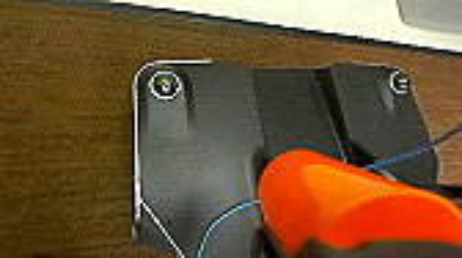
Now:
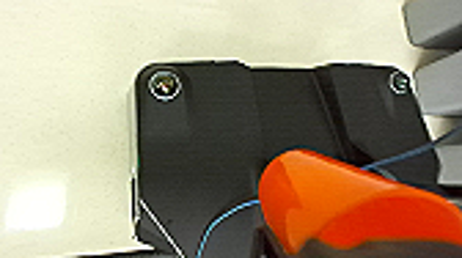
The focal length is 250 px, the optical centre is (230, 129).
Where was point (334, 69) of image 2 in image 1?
[334, 70]
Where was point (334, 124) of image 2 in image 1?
[334, 124]
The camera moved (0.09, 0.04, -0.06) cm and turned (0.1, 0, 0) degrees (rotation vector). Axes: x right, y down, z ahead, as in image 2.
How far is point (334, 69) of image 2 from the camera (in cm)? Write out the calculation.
In image 1: (334, 70)
Lens distortion: small
With the camera's turn undone = (334, 70) rotated by (-0.1, 0, 0) degrees = (334, 70)
Parallax in y = 70 − 69 = 1 px, too small to triangulate
Depth by eye ≈ 56.9 cm
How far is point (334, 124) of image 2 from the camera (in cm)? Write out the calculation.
In image 1: (334, 124)
Lens distortion: small
With the camera's turn undone = (334, 124) rotated by (-0.1, 0, 0) degrees = (334, 124)
Parallax in x = 334 − 334 = 0 px, too small to triangulate
Depth by eye ≈ 55.1 cm
